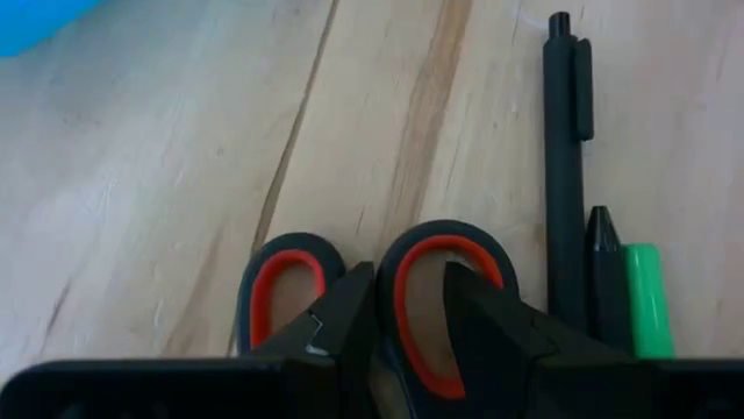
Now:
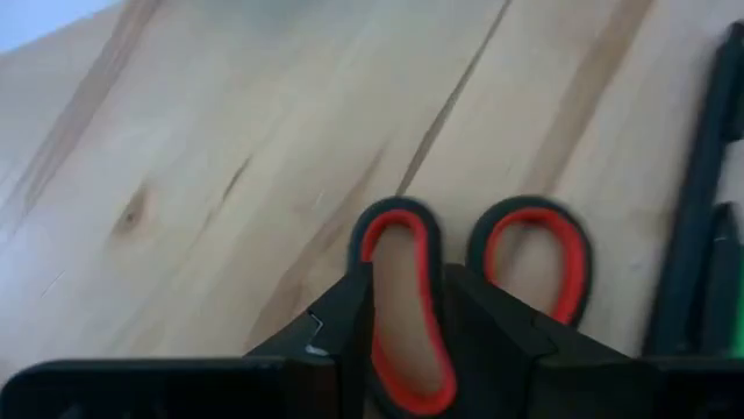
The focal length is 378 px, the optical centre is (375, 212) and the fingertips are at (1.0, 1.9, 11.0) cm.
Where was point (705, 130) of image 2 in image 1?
[552, 134]
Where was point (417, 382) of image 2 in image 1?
out of view
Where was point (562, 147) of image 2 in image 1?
[413, 178]
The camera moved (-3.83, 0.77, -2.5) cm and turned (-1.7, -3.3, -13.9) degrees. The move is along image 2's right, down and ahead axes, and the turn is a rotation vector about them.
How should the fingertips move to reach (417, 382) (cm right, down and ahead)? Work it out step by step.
Match in image 1: out of view, so can't triangulate
Estimated depth: about 11.9 cm
Right of the camera = (x - centre x) * depth / focal length = (417 - 375) * 11.9 / 378 = 1.3 cm
Down from the camera = (y - centre y) * depth / focal length = (382 - 212) * 11.9 / 378 = 5.4 cm
From the fingertips = (right, down, depth) - fingertips = (1.3, 5.4, 11.9) - (1.0, 1.9, 11.0) = (0.3, 3.5, 0.9) cm
Between the fingers? no
